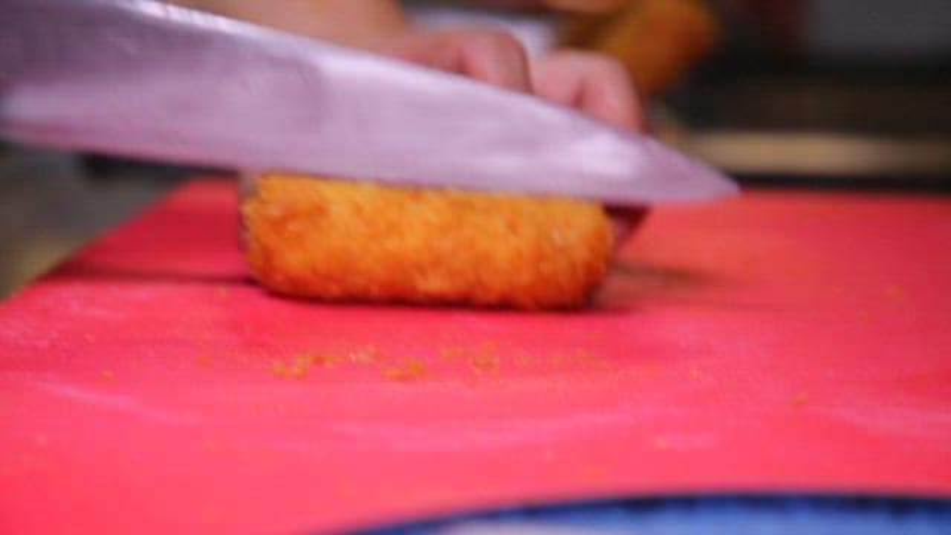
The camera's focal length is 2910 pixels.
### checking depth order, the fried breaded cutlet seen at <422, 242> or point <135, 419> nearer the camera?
point <135, 419>

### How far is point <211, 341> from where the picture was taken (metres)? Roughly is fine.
0.83

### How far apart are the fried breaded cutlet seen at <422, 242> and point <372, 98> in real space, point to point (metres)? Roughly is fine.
0.05

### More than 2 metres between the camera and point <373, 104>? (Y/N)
N

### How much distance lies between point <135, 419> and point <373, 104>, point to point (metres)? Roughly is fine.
0.18

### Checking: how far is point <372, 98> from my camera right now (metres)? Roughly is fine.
0.89

